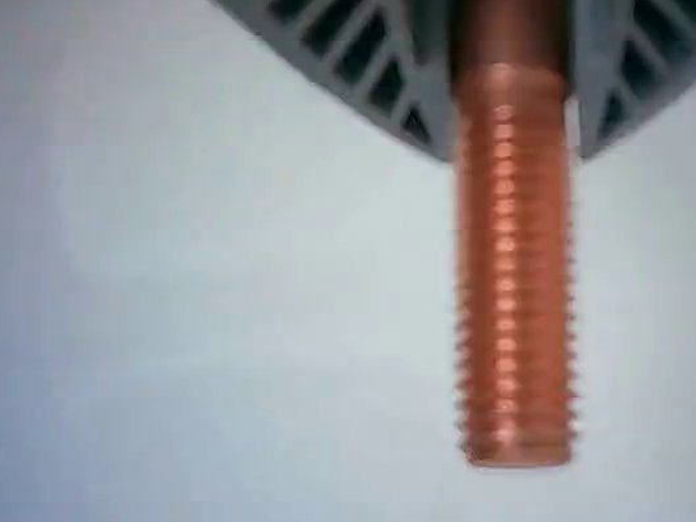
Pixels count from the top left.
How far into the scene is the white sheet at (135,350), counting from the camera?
19.5 cm
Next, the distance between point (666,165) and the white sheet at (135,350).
17.9 cm
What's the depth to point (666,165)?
18.8 cm
